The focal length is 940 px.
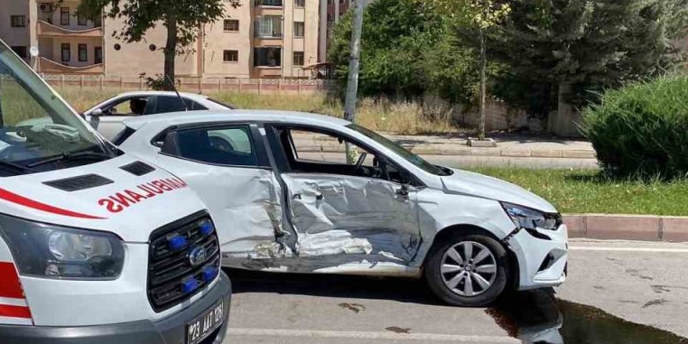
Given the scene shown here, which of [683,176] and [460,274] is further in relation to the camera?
[683,176]

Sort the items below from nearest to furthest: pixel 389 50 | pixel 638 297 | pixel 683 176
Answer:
pixel 638 297, pixel 683 176, pixel 389 50

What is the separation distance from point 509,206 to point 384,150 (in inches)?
42.7

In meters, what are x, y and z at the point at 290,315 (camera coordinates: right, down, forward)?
(-0.41, 1.10, 7.16)

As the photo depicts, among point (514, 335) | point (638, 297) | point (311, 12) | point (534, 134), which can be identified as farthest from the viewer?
point (311, 12)

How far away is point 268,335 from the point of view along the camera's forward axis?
6.61m

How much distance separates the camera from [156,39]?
59.9m

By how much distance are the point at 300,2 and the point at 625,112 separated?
55477 millimetres

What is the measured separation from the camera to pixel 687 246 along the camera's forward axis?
408 inches

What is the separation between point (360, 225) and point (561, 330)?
1723mm

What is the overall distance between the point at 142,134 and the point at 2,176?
3.82 meters

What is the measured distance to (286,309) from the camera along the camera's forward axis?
7340mm

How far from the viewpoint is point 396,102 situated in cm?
3724

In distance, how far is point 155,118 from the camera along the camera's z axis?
7894 millimetres

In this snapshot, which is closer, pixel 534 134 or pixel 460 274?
pixel 460 274

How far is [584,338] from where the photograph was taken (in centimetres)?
693

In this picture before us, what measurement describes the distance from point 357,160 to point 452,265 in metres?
1.19

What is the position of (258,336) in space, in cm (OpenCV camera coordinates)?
(-60, 116, 657)

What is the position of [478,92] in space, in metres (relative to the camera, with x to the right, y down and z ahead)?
(4.51, -2.68, 32.43)

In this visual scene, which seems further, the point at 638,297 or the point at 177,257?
the point at 638,297

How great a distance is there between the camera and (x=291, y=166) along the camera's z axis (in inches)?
301

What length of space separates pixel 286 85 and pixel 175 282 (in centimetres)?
4547

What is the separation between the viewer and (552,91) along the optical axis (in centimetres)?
3020
